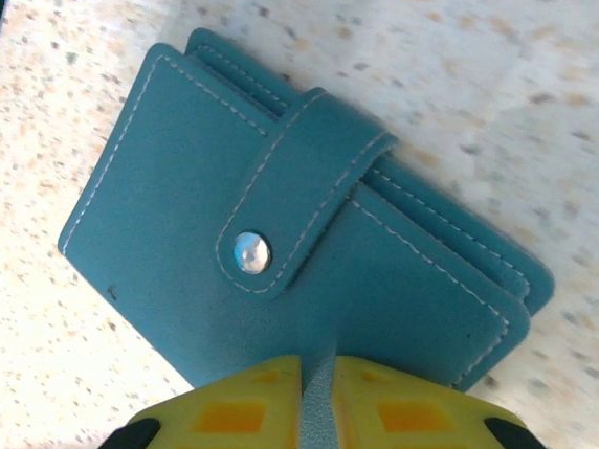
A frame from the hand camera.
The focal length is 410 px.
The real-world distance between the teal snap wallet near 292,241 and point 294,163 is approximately 1.5 centimeters.
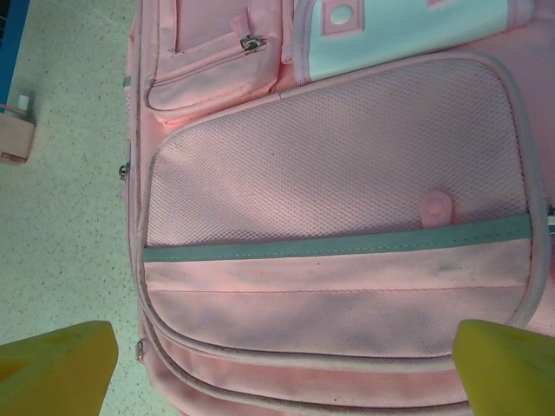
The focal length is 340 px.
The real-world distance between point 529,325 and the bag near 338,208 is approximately 9.6 centimeters.
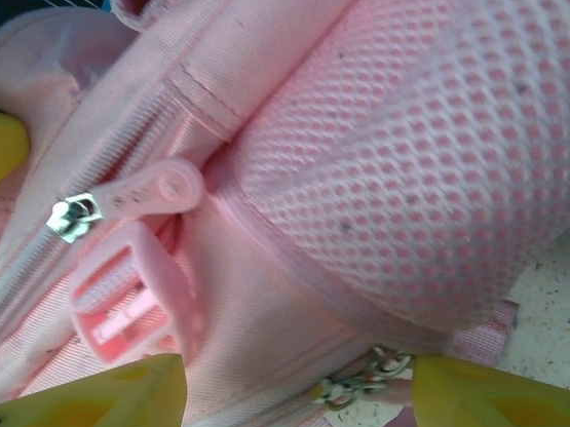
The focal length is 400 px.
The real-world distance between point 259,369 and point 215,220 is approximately 3.9 centimeters.
